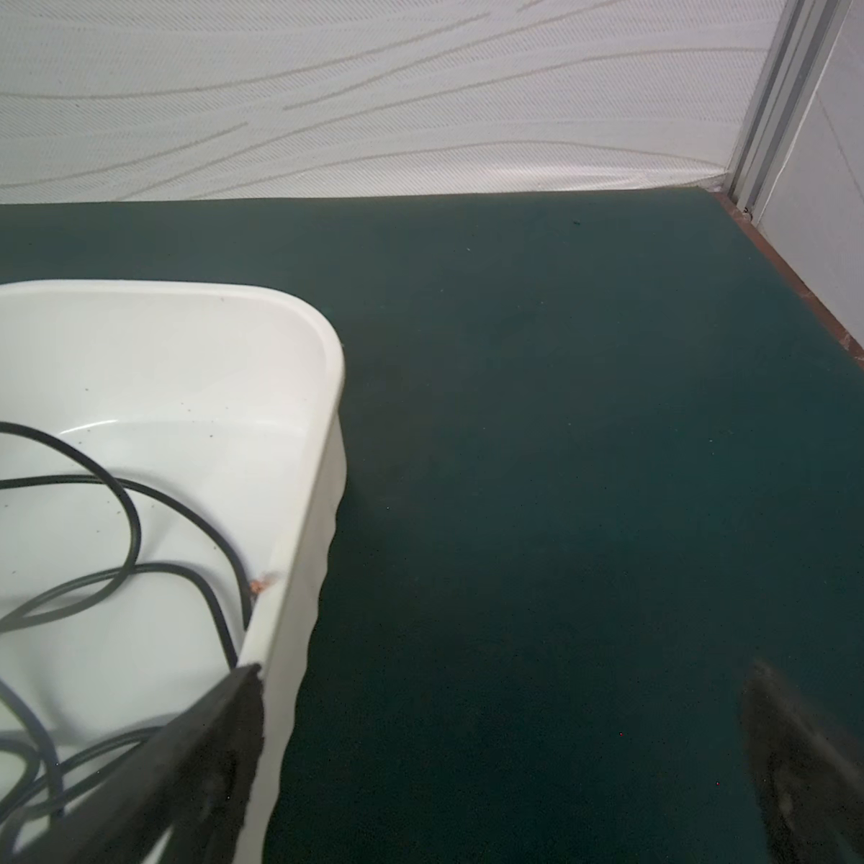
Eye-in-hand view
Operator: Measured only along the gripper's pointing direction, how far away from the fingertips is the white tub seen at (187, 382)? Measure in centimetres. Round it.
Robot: Around 15 centimetres
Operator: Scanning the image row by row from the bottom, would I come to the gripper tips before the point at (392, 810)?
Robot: No
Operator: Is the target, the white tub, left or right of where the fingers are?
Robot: Left
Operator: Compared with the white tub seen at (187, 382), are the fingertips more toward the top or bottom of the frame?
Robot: Bottom
